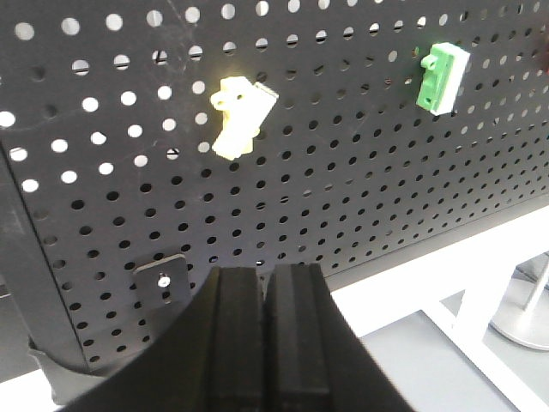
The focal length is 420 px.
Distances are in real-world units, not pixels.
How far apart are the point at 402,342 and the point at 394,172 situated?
3.816 feet

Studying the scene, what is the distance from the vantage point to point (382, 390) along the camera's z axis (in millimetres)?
66

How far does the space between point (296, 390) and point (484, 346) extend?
4.570 ft

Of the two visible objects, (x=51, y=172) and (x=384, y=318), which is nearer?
(x=51, y=172)

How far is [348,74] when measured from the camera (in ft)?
0.76

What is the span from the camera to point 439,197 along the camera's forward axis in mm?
333

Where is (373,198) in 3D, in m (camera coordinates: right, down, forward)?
(0.077, 0.008, 0.297)

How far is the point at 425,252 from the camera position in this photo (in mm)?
372

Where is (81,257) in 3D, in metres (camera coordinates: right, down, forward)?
(-0.094, 0.036, 0.219)

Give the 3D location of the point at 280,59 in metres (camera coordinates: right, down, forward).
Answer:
(0.008, -0.063, 0.210)

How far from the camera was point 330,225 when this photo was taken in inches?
11.49

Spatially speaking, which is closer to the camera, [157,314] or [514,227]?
[157,314]

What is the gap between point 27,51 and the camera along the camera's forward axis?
163mm

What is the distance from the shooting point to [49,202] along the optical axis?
0.648 ft

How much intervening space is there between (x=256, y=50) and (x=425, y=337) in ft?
4.36

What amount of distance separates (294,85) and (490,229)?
28.5cm

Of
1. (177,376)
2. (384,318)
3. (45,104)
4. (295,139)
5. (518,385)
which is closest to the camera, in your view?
(177,376)

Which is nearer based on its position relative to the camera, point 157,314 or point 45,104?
point 45,104

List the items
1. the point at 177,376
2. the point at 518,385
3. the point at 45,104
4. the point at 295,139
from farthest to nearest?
1. the point at 518,385
2. the point at 295,139
3. the point at 45,104
4. the point at 177,376

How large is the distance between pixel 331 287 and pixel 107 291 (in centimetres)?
17.1

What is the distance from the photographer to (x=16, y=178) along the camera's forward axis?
0.18m

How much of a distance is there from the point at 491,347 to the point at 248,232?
4.276 ft

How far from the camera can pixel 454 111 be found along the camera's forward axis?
11.32 inches
